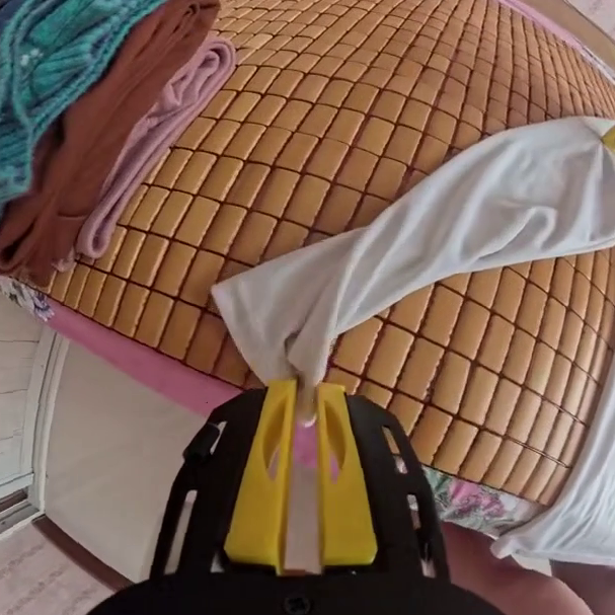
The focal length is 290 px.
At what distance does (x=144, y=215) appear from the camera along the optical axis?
221mm

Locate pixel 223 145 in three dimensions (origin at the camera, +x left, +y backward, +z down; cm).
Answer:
(7.1, -23.0, -14.6)

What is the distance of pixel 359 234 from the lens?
0.640ft

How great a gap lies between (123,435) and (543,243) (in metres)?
1.10

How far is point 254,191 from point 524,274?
22.5cm

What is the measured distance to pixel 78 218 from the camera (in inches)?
7.43

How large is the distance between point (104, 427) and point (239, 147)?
99.1 cm

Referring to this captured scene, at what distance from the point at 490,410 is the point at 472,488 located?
0.225 feet

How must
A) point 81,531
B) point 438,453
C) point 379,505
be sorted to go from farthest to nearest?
point 81,531 > point 438,453 > point 379,505

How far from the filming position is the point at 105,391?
2.594 feet

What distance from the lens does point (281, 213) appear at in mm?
214

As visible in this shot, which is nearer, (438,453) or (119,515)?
(438,453)

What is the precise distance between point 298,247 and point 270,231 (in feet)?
0.08

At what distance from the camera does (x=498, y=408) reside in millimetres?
180

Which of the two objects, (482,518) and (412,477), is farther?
(482,518)

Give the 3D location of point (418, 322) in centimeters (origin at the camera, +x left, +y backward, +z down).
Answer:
(-7.9, -19.4, 0.8)

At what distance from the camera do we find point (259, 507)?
6.0 cm

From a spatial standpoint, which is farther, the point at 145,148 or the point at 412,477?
the point at 145,148

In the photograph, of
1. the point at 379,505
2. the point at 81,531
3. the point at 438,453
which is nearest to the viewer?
the point at 379,505

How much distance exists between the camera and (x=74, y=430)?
776mm

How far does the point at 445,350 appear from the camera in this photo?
191 millimetres

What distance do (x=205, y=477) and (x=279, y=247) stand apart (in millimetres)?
168

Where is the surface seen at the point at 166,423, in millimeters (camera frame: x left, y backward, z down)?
(441, -764, 336)
